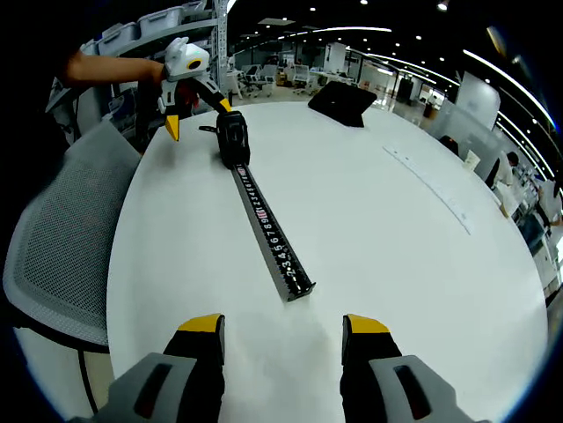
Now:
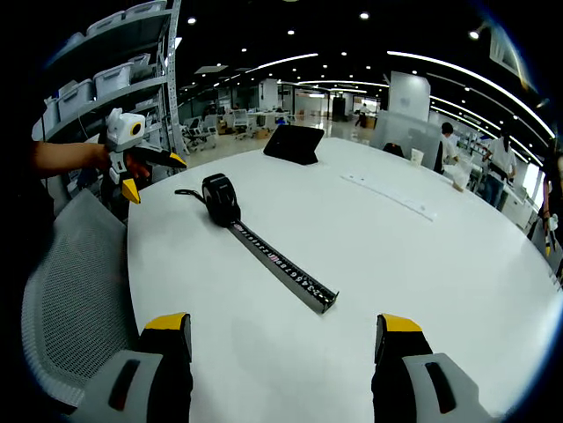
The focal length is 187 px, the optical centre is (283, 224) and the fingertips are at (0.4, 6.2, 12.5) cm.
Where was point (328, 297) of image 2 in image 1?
[302, 284]
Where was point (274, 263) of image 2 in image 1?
[258, 220]
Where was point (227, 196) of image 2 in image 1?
[235, 134]
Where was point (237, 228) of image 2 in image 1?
[240, 172]
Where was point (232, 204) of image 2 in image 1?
[242, 145]
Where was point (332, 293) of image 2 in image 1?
[308, 280]
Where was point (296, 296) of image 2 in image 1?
[268, 269]
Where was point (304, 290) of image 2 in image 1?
[277, 265]
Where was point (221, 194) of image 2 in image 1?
[229, 131]
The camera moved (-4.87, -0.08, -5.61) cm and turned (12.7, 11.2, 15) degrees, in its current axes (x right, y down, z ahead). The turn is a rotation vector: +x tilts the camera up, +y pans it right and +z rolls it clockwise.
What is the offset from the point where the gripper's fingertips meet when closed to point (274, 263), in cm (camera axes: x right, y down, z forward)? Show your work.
Match in image 1: (258, 220)
Lens distortion: small
With the camera's turn undone = (258, 220) rotated by (-12.7, -11.2, -15) degrees = (224, 275)
Shift in x = 224 − 274 = -50 px
Pixels from centre = 224 − 283 = -59 px
Depth = (focal length × move right − pixels from centre × move ahead) ÷ shift = (187 × (-4.87) − (-59) × (-5.61)) ÷ (-50) = (-910.69 − 330.99) ÷ (-50) = -1241.68 ÷ (-50) = 24.8 cm
Right of the camera = (x − centre x) × depth ÷ focal length = (274 − 283) × 24.8 ÷ 187 = -1.2 cm
Down from the camera = (y − centre y) × depth ÷ focal length = (263 − 224) × 24.8 ÷ 187 = 5.2 cm
From the fingertips = (right, down, depth) − fingertips = (-1.2, 5.2, 24.8) − (0.4, 6.2, 12.5) = (-1.6, -1.0, 12.3) cm
Between the fingers? no
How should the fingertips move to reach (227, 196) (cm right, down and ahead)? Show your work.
Match in image 1: (235, 134)
Lens distortion: too large to triangulate
Estimated depth ≈ 31.3 cm
Right of the camera ≈ -9.7 cm
Down from the camera ≈ -4.9 cm
From the fingertips = (right, down, depth) − fingertips = (-9.7, -4.9, 31.3) − (0.4, 6.2, 12.5) = (-10.1, -11.1, 18.8) cm
Between the fingers? no
